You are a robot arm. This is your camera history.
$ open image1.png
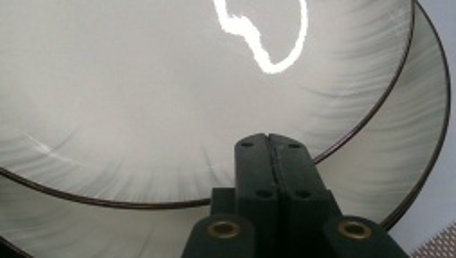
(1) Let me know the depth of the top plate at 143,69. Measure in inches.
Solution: About 6.5in from the camera.
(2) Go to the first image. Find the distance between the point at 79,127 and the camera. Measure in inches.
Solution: About 6.0in from the camera.
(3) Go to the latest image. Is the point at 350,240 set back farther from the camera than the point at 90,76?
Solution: no
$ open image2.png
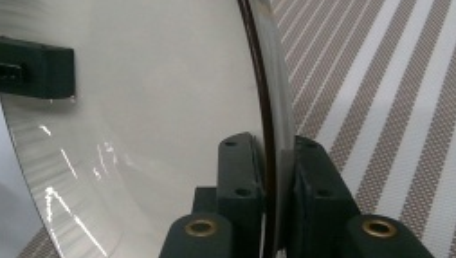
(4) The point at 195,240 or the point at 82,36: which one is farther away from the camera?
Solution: The farther one is the point at 82,36.
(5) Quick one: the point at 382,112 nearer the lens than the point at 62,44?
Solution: no
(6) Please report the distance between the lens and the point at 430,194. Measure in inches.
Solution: Somewhere near 7.0in.
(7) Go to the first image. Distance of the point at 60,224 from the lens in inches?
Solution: It's 5.0in away.
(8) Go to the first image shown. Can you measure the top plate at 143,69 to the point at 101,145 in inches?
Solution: Close to 1.5in.
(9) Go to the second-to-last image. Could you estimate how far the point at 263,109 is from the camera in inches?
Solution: The camera is 6.2in from the point at 263,109.
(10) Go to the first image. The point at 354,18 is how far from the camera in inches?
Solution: Maybe 6.4in.
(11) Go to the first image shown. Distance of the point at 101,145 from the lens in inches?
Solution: 5.8in, roughly.
